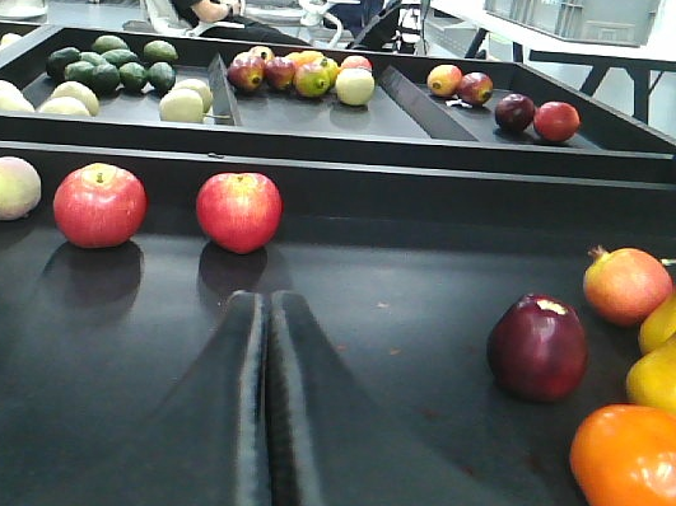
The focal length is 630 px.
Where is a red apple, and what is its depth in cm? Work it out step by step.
Pixel: (99, 201)
Edges: (54, 205), (147, 205)
Size in the image = 147 - 54 = 93 px
True size ~ 10.0 cm
Distance from the camera = focal length * true size / size in the image = 630 * 10.0 / 93 = 67.7 cm
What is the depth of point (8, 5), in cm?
333.3
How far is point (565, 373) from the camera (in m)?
0.505
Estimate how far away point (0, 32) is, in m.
1.557
